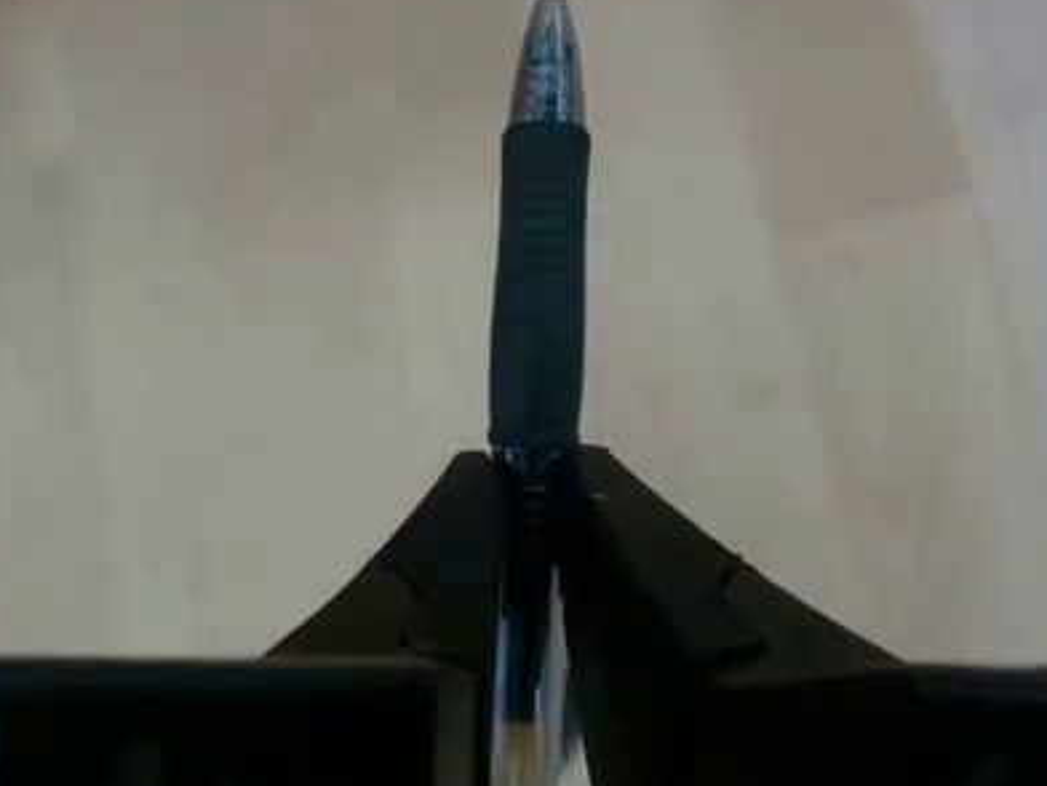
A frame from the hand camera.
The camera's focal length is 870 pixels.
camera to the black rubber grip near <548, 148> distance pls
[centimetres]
roughly 9.8 centimetres

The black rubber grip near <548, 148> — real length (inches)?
roughly 1.4 inches

